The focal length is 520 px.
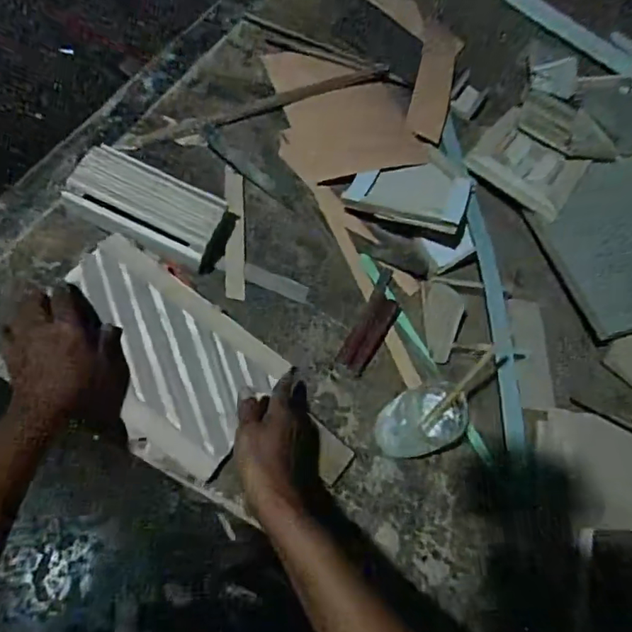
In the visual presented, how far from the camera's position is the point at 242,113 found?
0.69 m

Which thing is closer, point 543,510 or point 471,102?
point 543,510

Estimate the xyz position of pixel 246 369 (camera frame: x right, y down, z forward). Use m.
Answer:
(-0.072, 0.055, 0.535)

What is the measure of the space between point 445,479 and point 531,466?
0.10 m

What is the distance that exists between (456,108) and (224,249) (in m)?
0.45

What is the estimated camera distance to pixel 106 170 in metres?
0.57

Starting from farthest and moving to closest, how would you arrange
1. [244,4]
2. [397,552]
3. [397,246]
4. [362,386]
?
[244,4] > [397,246] > [362,386] > [397,552]

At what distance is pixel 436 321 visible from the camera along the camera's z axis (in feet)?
2.05

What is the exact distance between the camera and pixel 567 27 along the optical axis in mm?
897

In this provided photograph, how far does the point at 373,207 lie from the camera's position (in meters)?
0.65

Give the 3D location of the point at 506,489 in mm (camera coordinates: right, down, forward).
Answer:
(210, 191, 574)

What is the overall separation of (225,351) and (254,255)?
0.13 meters

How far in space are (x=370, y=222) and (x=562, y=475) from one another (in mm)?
381

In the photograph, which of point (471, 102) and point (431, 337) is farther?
point (471, 102)

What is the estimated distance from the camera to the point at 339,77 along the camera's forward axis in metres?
0.77

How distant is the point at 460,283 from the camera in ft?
2.10

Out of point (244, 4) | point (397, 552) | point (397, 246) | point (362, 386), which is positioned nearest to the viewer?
point (397, 552)

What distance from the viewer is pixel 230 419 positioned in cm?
51.6

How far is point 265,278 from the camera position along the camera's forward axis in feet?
1.98

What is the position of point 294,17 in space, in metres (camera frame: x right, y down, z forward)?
(-0.031, -0.434, 0.760)

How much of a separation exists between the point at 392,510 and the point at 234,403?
0.20m

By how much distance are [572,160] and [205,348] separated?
616 millimetres

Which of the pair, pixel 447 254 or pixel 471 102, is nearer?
pixel 447 254
